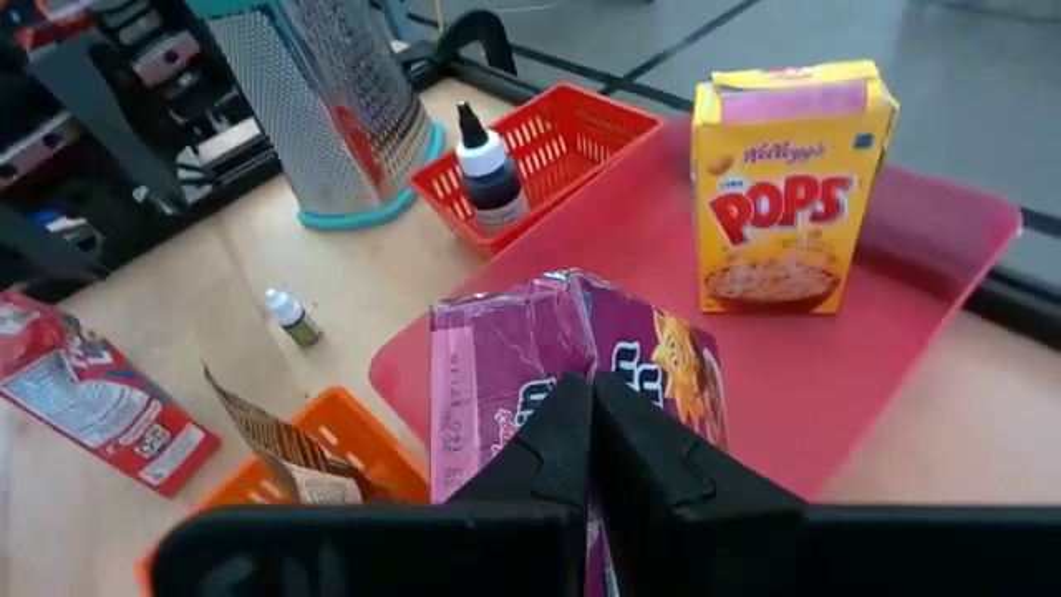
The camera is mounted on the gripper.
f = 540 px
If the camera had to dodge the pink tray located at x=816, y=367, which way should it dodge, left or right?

Left.

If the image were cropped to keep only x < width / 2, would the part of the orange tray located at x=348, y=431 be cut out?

No.

